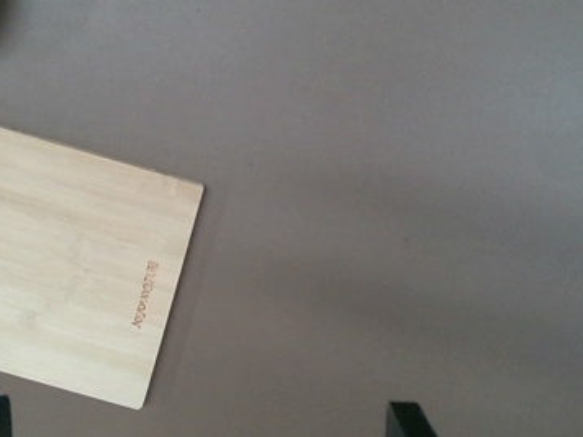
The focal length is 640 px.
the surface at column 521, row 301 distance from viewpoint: 25 inches.
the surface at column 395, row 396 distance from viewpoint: 26 inches.
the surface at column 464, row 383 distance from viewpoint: 26 inches.
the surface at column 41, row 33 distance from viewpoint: 22 inches.
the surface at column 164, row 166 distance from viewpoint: 23 inches.
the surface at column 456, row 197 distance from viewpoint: 24 inches.
